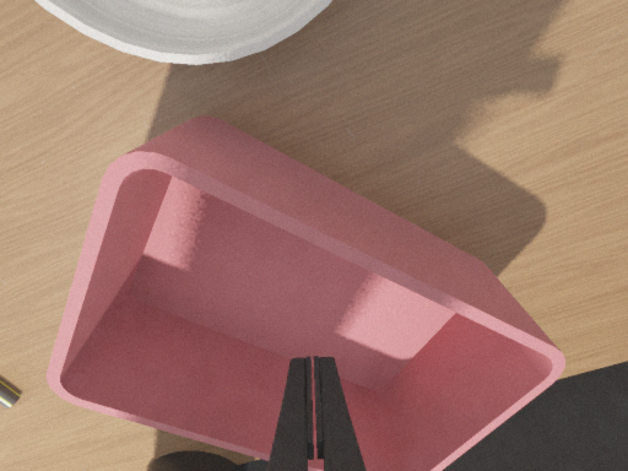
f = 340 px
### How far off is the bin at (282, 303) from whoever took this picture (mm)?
About 216mm

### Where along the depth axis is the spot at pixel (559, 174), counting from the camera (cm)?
About 18cm

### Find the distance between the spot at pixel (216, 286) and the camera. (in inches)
About 8in

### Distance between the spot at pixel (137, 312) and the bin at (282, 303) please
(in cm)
About 9cm

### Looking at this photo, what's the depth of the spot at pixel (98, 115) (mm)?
About 164mm

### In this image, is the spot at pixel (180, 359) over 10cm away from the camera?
Yep

